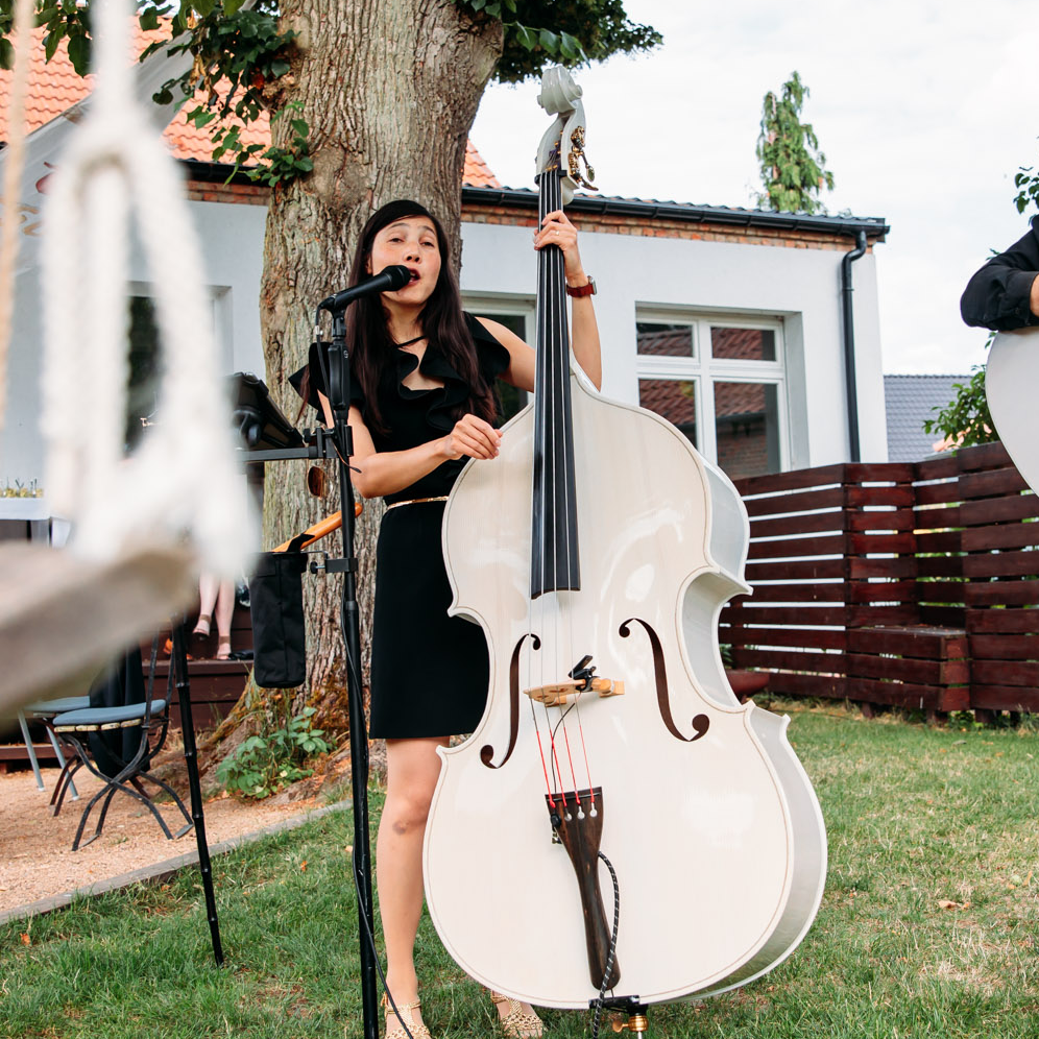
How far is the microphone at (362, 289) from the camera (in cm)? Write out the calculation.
Opposite edges: (322, 310), (409, 268)
True size parallel to the image plane ~ 18.6 cm
Size in pixels = sqrt((409 - 322)**2 + (310 - 268)**2) = 97 px
Focal length ~ 1400 px
Distance = focal length * true size / size in pixels = 1400 * 18.6 / 97 = 268.5 cm
